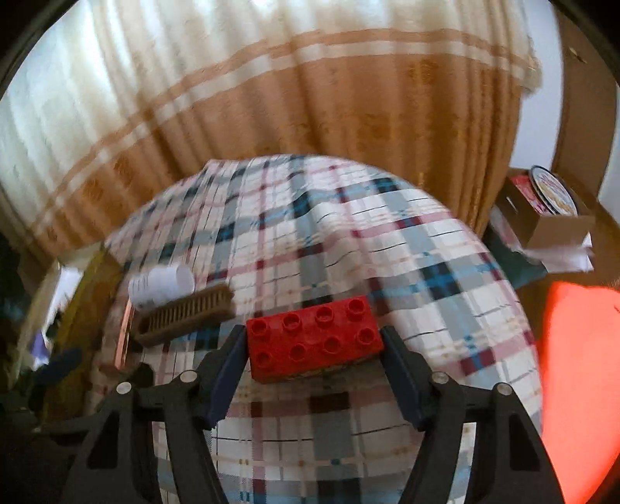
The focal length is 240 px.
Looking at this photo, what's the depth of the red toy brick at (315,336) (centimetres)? ~10.5cm
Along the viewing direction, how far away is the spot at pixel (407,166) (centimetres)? ~57.2cm
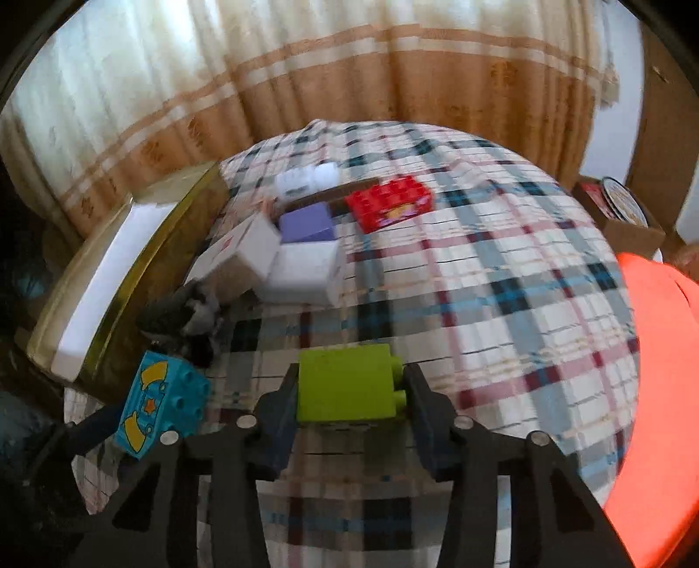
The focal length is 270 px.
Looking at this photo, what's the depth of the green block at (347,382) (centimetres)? ~10.1cm
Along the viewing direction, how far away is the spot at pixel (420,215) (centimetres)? ~20.0cm
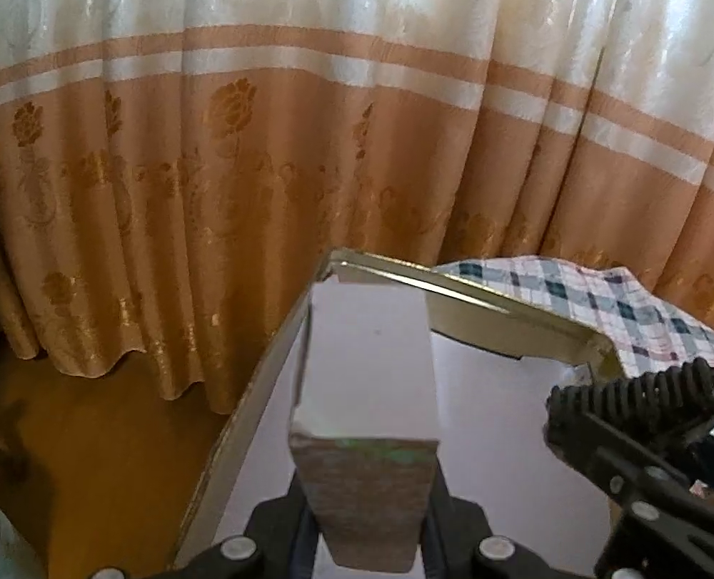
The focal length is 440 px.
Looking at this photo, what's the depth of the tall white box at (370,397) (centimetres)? ~7.3cm
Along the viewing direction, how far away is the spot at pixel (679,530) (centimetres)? ~6.0cm
